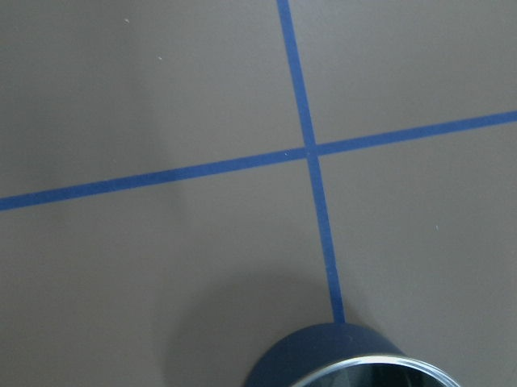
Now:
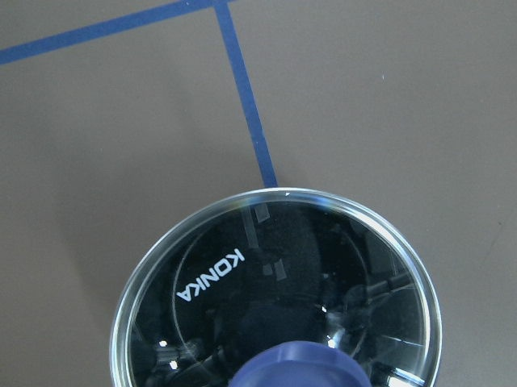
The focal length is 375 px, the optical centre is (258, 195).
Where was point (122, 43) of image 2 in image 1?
[228, 181]
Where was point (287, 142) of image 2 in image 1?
[355, 275]
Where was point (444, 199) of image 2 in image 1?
[477, 332]
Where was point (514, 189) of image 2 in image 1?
out of view
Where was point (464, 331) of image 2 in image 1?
out of view
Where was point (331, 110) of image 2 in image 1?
[393, 251]
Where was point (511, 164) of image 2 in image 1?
out of view
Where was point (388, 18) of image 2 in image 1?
[444, 180]
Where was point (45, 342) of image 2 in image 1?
out of view
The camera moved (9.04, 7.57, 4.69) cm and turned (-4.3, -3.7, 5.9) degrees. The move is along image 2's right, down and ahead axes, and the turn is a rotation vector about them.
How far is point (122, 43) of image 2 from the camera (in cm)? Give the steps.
Match in image 1: (228, 181)
Lens distortion: small
Without the rotation = (228, 181) rotated by (4.3, 3.7, -5.9) degrees = (249, 155)
Parallax in x = 249 - 122 = 127 px
Pixels from centre = 249 - 258 = -9 px
Depth = (focal length * move right - pixels from centre * move ahead) / parallax = (375 * 9.04 - (-9) * 4.69) / 127 = (3390 - (-42.21)) / 127 = 3432.21 / 127 = 27.0 cm
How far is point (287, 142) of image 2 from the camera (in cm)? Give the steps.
Match in image 1: (355, 275)
Lens distortion: small
Without the rotation = (355, 275) rotated by (4.3, 3.7, -5.9) degrees = (386, 236)
Parallax in x = 386 - 287 = 99 px
Pixels from centre = 386 - 258 = 128 px
Depth = (focal length * move right - pixels from centre * move ahead) / parallax = (375 * 9.04 - 128 * 4.69) / 99 = (3390 - 600.32) / 99 = 2789.68 / 99 = 28.2 cm
